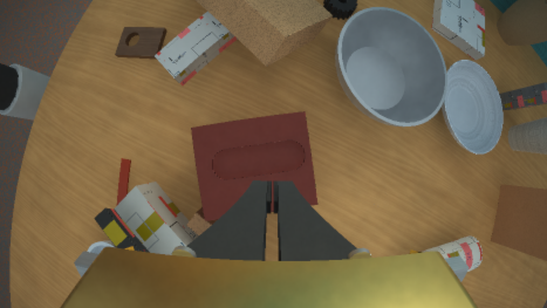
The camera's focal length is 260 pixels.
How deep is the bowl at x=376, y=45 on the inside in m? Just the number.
0.058
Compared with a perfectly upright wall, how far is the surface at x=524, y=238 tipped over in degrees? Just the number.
0
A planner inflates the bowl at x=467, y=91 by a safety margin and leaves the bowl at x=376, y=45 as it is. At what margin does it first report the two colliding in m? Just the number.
0.022
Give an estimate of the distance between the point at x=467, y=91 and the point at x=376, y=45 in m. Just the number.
0.176
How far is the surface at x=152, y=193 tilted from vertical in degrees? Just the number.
0
